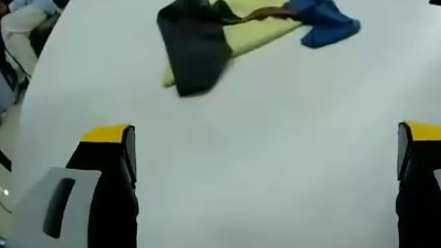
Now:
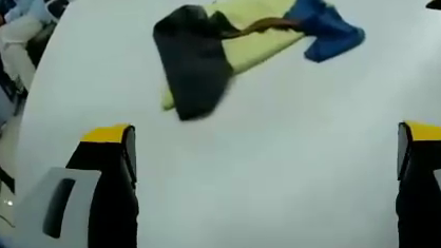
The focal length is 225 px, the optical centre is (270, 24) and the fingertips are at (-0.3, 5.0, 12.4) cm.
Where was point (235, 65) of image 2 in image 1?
[234, 48]
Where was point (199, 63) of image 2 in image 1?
[201, 45]
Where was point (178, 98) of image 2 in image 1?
[179, 76]
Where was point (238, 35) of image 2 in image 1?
[239, 22]
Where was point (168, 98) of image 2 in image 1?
[169, 76]
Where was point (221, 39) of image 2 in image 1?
[222, 25]
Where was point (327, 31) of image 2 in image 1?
[324, 20]
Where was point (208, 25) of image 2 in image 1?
[210, 12]
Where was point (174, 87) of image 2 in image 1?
[175, 65]
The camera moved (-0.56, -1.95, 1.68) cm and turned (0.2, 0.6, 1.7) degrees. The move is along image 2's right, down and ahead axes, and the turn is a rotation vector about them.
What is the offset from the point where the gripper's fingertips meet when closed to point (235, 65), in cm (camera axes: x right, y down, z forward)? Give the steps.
In image 1: (234, 48)
Lens distortion: too large to triangulate
Depth ≈ 31.6 cm
Right of the camera = (x - centre x) · depth / focal length = (235 - 270) · 31.6 / 225 = -4.9 cm
Down from the camera = (y - centre y) · depth / focal length = (65 - 24) · 31.6 / 225 = 5.8 cm
Offset = (right, down, depth) - fingertips = (-4.9, 5.8, 31.6) - (-0.3, 5.0, 12.4) = (-4.6, 0.8, 19.2) cm
Would closing now pinch that exact spot? no
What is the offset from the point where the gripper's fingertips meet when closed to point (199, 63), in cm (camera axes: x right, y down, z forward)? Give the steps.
In image 1: (201, 45)
Lens distortion: too large to triangulate
Depth ≈ 30.8 cm
Right of the camera ≈ -10.1 cm
Down from the camera ≈ 5.6 cm
Offset = (right, down, depth) - fingertips = (-10.1, 5.6, 30.8) - (-0.3, 5.0, 12.4) = (-9.8, 0.6, 18.4) cm
Would closing now pinch that exact spot? no
